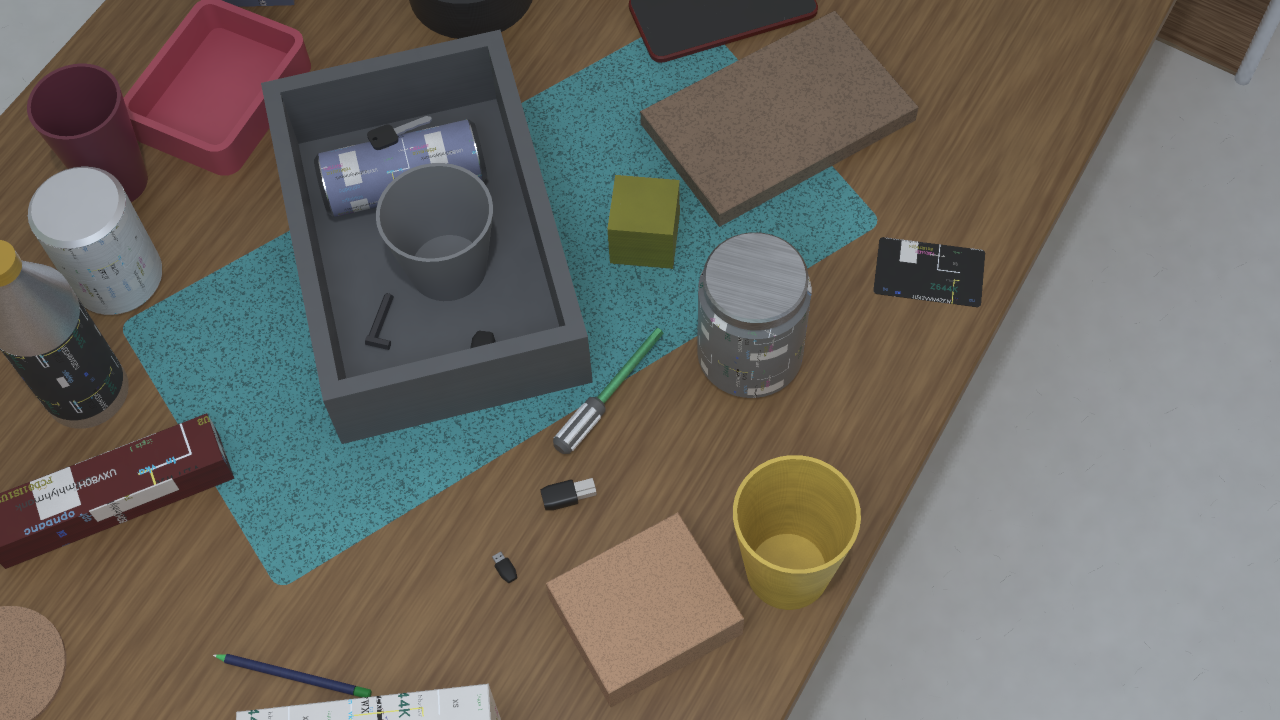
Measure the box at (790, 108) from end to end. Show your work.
Real size: about 20.4 cm
Edge pixels: (676, 170), (878, 61)
Size in pixels = sqrt((878 - 676)^2 + (170 - 61)^2) = 230 px
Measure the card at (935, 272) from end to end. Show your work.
Real size: about 8.5 cm
Edge pixels: (876, 265), (982, 278)
Size in pixels = sqrt((982 - 876)^2 + (278 - 265)^2) = 107 px
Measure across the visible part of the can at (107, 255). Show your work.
Real size: about 12.3 cm
Edge pixels: (55, 175), (139, 305)
Size in pixels = sqrt((139 - 55)^2 + (305 - 175)^2) = 155 px
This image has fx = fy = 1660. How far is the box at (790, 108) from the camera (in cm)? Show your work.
Depth = focal length * real size / size in pixels = 1660 * 20.4 / 230 = 147.2 cm
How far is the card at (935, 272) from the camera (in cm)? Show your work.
Depth = focal length * real size / size in pixels = 1660 * 8.5 / 107 = 131.9 cm
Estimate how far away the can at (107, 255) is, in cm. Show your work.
Depth = focal length * real size / size in pixels = 1660 * 12.3 / 155 = 131.7 cm
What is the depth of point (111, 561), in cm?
124.4
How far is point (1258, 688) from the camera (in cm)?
188.7
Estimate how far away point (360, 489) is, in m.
1.266
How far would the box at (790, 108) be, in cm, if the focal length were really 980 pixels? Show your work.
Depth = focal length * real size / size in pixels = 980 * 20.4 / 230 = 86.9 cm
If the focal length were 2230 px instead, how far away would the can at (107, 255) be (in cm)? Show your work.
Depth = focal length * real size / size in pixels = 2230 * 12.3 / 155 = 177.0 cm
